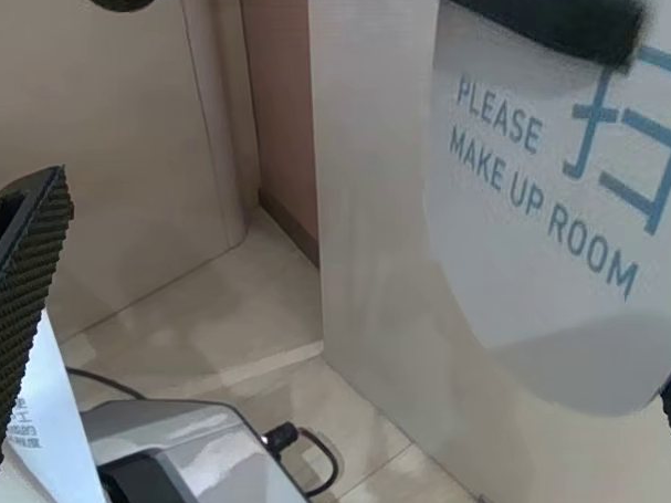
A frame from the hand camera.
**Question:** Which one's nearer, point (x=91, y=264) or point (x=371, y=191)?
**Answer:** Point (x=371, y=191)

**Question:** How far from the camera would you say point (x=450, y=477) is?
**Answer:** 36.8 in

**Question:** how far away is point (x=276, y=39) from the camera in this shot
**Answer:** 36.7 in

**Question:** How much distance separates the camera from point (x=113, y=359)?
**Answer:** 41.4 in

